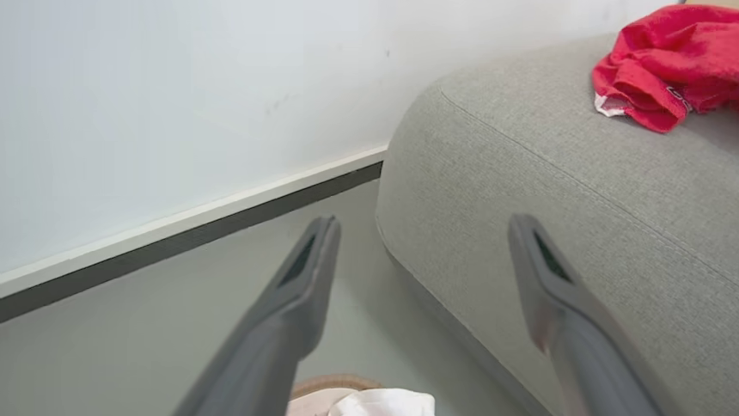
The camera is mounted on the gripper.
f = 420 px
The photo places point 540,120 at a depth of 38.9 cm.
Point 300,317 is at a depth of 8.5 cm.
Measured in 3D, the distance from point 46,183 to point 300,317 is 55.4 cm.
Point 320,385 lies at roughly 38.3 cm from the camera.
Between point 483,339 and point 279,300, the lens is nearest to point 279,300.
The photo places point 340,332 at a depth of 59.4 cm.
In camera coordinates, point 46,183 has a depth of 50.8 cm.
